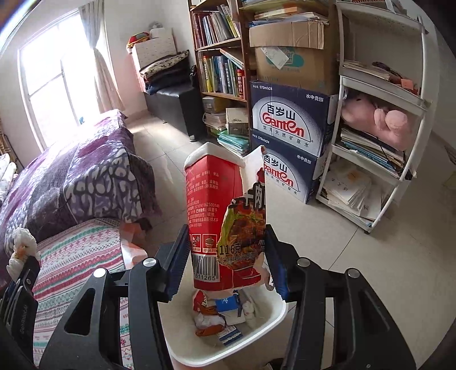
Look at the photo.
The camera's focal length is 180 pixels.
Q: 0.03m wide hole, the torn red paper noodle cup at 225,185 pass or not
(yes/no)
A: No.
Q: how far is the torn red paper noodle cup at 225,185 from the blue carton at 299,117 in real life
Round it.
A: 0.57m.
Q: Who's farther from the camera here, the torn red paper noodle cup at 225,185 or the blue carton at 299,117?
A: The blue carton.
